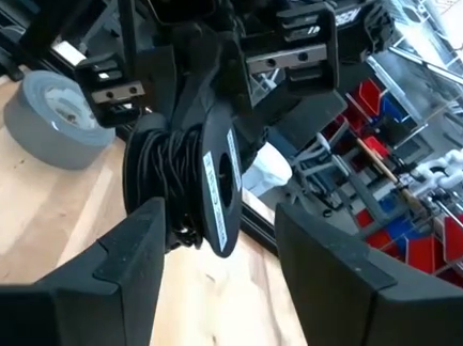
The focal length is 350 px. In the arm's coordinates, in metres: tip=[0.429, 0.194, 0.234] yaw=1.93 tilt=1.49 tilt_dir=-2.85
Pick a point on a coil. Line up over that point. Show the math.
Coil: pixel (183, 179)
Spot straight below the gripper: below the image
Error right in the image ≈ -0.008 m
Error up in the image ≈ 0.027 m
Image right, in the arm's axes = (cos(yaw), sin(yaw)) = (cos(1.93), sin(1.93)) = (-0.352, 0.936)
Image up, in the arm's axes = (-sin(yaw), cos(yaw)) = (-0.936, -0.352)
Move = error right * image right + error up * image up = -0.008 * (-0.352, 0.936) + 0.027 * (-0.936, -0.352) = (-0.022, -0.017) m
New position = tip + move = (0.429, 0.194) + (-0.022, -0.017) = (0.407, 0.177) m
Distance to move = sqrt((-0.022)^2 + (-0.017)^2) = 0.028 m
Already lined up (within 0.02 m)? 0.028 >= 0.02, so no
